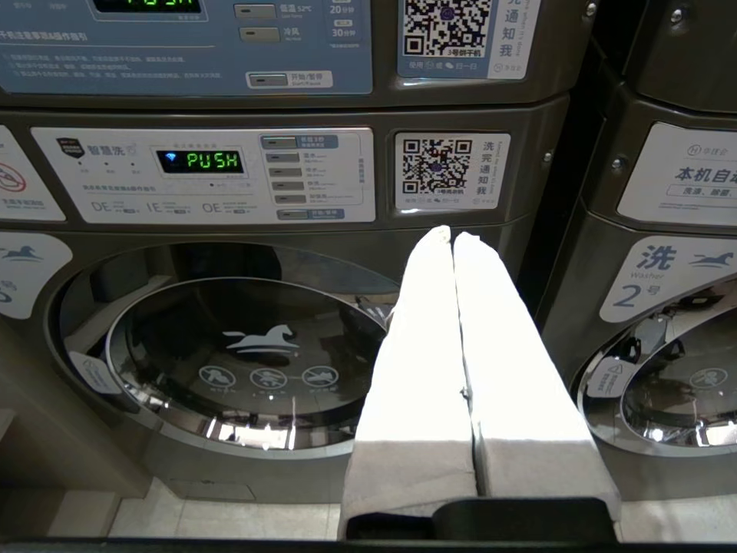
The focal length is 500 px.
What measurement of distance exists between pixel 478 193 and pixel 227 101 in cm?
23.8

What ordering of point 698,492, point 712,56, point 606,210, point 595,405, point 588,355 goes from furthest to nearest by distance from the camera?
1. point 698,492
2. point 595,405
3. point 588,355
4. point 606,210
5. point 712,56

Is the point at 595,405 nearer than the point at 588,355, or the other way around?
the point at 588,355

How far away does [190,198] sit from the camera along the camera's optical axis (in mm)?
483

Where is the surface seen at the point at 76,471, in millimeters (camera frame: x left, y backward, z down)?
(610, -1088, 410)

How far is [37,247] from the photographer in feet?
1.820

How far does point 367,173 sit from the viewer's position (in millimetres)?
460

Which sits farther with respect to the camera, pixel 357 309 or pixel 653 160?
pixel 357 309

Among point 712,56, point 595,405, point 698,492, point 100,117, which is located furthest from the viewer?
point 698,492

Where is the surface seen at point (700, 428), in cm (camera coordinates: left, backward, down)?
(-58.7, -83.7, 27.0)

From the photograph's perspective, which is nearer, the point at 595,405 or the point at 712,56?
the point at 712,56

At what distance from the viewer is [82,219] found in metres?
0.515

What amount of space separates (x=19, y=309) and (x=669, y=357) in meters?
0.866

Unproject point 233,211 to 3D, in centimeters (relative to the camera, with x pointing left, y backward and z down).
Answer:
(12.8, -49.4, -6.2)

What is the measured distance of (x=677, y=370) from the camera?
707mm

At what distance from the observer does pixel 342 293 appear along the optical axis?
60.5 centimetres

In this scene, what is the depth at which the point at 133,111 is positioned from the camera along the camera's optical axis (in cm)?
42.0

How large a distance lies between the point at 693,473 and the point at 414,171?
94.6 cm

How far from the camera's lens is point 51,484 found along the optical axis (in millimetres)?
1150

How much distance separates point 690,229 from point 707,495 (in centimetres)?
94.2

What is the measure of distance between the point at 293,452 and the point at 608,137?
2.409 ft

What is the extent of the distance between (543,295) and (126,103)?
1.699ft

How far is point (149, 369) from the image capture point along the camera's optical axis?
0.769 metres
